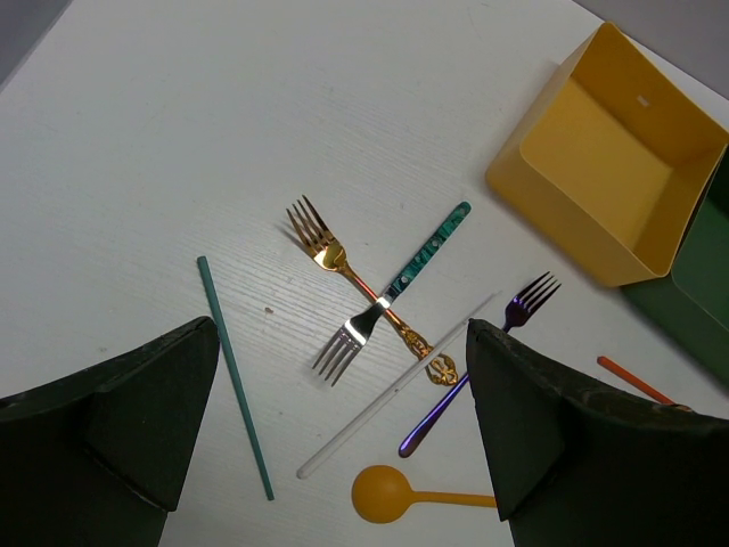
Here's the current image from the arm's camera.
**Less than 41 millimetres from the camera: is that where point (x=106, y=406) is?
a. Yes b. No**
b

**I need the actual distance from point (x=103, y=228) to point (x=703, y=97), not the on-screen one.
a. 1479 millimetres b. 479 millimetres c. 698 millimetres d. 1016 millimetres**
c

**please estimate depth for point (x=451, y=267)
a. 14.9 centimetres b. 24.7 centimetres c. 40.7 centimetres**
c

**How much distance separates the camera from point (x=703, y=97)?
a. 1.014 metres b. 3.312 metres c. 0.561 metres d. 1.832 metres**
c

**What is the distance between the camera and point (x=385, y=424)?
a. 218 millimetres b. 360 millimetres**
b

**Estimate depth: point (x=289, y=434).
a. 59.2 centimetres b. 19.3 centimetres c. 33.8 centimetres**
c

